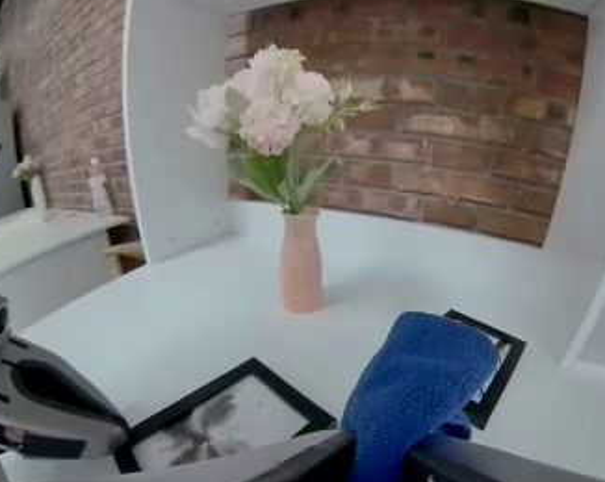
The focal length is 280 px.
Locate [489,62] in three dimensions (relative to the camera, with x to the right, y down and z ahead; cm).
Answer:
(31.4, -34.7, 40.9)

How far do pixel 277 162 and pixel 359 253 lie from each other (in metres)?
0.320

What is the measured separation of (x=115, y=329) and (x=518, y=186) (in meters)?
0.698

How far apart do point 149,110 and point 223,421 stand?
51.3cm

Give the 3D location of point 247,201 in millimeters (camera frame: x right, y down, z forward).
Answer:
(-129, -94, 679)

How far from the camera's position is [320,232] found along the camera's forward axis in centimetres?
59.4

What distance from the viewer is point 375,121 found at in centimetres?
54.9

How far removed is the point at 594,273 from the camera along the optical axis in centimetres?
19.5

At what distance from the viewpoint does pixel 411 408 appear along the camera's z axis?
0.078 meters

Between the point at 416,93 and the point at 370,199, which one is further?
the point at 370,199

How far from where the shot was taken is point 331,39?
543 millimetres

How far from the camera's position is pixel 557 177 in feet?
1.289

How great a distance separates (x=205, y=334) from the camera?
0.329 m

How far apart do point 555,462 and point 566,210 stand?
0.351 m

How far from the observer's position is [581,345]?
198 millimetres

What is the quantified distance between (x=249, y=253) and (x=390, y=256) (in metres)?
0.282

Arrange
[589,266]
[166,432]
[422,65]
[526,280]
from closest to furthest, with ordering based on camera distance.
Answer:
[166,432] < [589,266] < [526,280] < [422,65]

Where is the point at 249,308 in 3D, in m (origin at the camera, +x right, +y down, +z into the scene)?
(-0.074, 0.090, 0.381)

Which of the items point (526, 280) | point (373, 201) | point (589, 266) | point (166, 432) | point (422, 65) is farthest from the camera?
point (373, 201)

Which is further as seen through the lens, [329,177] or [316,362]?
[329,177]

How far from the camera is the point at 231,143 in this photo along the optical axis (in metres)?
0.275

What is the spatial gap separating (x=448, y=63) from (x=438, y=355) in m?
0.561

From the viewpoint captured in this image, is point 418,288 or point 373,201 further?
point 373,201
